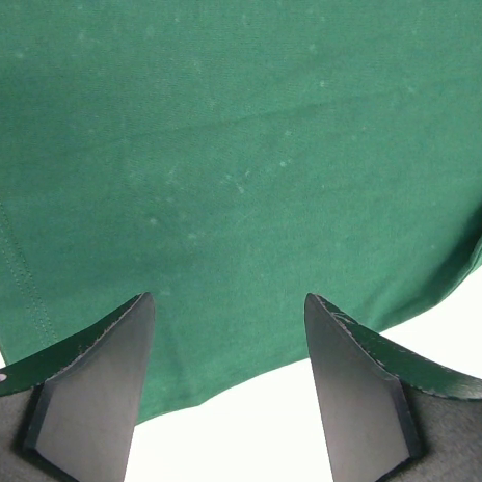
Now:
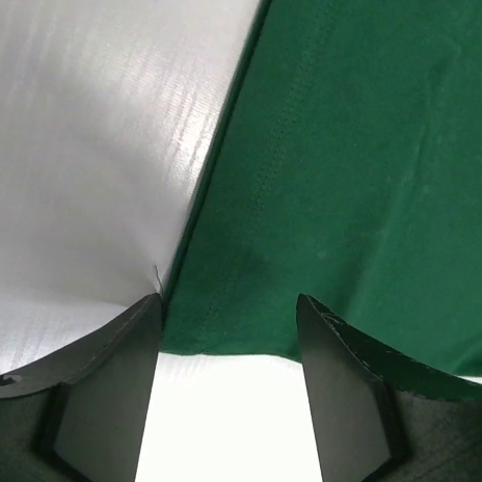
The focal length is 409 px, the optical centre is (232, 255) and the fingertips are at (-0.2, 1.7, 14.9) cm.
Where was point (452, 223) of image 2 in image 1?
[248, 238]
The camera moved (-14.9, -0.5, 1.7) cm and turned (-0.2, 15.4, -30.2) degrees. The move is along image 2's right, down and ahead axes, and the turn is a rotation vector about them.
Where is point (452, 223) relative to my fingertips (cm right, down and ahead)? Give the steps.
Same point in image 1: (248, 238)
Lens distortion: small
Without the rotation = (248, 238) rotated by (0.2, -15.4, 30.2) degrees = (149, 218)
Parallax in x = 149 - 452 = -303 px
Pixels from centre = 149 - 232 = -83 px
Depth = (focal length * move right - pixels from centre * move ahead) / parallax = (409 * (-14.9) - (-83) * 1.7) / (-303) = (-6094.1 - (-141.1)) / (-303) = -5953 / (-303) = 19.6 cm
Right of the camera = (x - centre x) * depth / focal length = (452 - 232) * 19.6 / 409 = 10.5 cm
Down from the camera = (y - centre y) * depth / focal length = (223 - 255) * 19.6 / 409 = -1.5 cm
Offset = (right, down, depth) - fingertips = (10.5, -1.5, 19.6) - (-0.2, 1.7, 14.9) = (10.7, -3.2, 4.7) cm
Between the fingers? no
